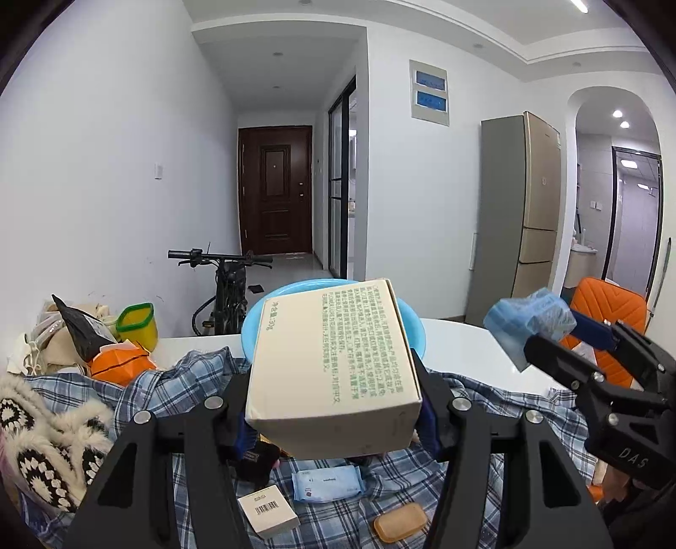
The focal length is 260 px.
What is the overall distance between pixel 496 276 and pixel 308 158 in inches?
133.57

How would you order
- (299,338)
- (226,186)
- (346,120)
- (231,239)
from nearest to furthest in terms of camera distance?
1. (299,338)
2. (346,120)
3. (226,186)
4. (231,239)

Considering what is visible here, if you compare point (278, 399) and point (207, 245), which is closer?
point (278, 399)

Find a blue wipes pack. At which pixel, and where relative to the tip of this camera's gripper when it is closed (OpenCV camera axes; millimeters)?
(528,323), offset (105, -14, -17)

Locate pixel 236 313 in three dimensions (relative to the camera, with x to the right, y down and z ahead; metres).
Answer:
(-0.653, 0.181, 1.581)

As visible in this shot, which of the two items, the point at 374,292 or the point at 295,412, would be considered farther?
the point at 374,292

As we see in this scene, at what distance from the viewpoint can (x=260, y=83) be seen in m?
2.273

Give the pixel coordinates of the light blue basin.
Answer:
(258, 313)

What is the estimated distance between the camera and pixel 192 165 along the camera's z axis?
1619mm

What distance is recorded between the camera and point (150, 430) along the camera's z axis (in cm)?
5.5

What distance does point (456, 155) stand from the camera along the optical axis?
161.8cm

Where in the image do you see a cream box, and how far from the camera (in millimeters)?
(338, 338), 88 millimeters

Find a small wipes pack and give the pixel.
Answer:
(328, 484)

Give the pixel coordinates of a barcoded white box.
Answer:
[268,511]

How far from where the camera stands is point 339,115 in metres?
2.423

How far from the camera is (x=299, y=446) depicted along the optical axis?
0.085 metres

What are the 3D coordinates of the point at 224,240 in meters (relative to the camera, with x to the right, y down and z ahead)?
(-1.353, -0.532, 2.859)

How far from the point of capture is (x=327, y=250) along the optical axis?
11.652 ft

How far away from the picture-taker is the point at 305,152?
3.819 metres

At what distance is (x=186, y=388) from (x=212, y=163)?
2.542 meters

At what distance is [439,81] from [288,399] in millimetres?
2167

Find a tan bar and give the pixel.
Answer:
(399, 522)

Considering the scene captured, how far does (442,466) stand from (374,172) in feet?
5.357
